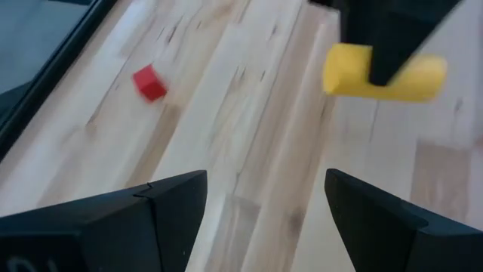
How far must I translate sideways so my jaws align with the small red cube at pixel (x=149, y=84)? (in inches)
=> left: 5.1
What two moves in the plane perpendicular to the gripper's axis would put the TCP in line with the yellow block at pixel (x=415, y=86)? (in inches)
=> right: 3.5, up: 1.4
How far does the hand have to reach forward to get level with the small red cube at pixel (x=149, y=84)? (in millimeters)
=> 214
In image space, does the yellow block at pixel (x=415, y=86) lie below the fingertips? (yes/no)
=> no
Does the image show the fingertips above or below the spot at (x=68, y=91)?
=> below
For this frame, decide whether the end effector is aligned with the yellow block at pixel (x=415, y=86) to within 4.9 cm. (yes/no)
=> no
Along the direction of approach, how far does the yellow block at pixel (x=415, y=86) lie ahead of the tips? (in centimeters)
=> 4.7
